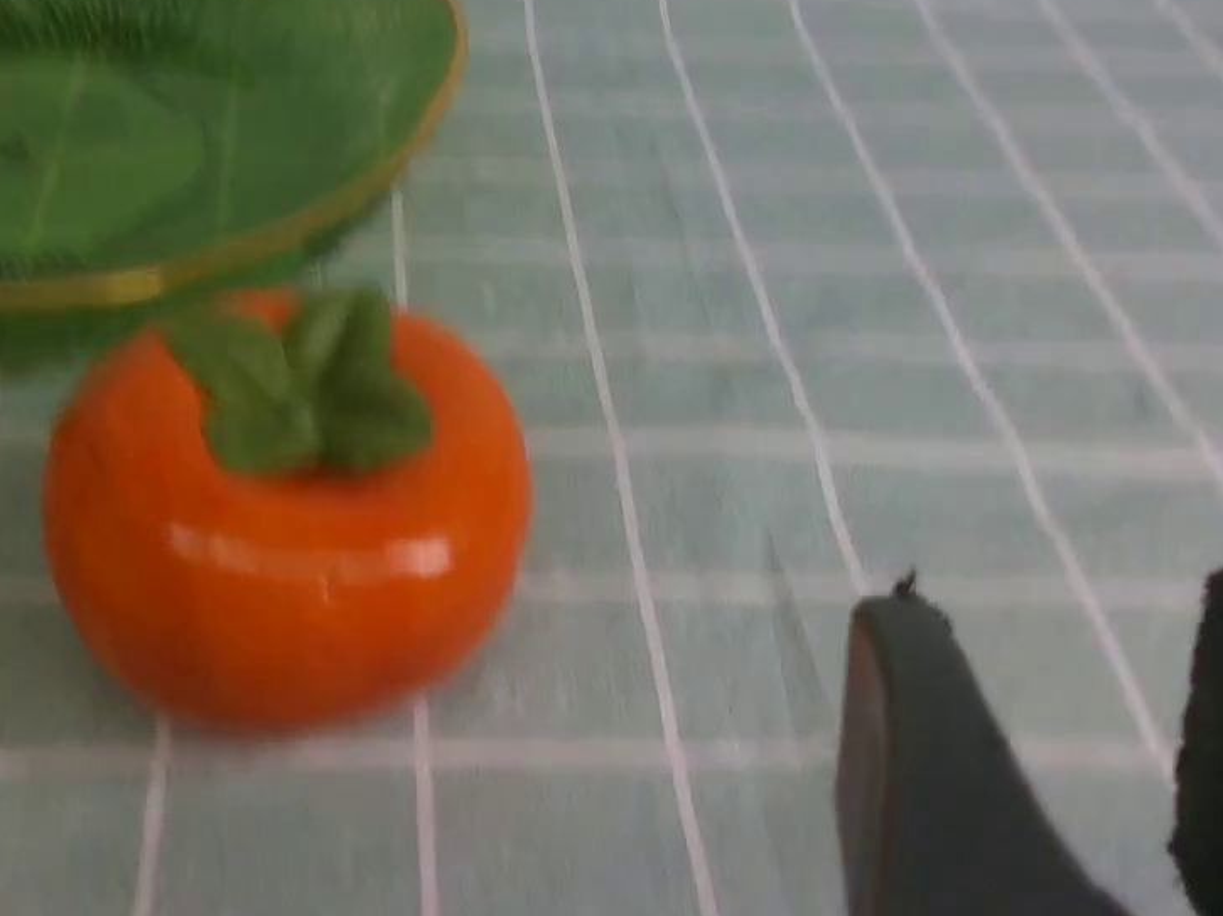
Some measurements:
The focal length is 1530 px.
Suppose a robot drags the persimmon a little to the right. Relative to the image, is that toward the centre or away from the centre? toward the centre
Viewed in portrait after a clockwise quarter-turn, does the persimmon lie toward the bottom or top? top
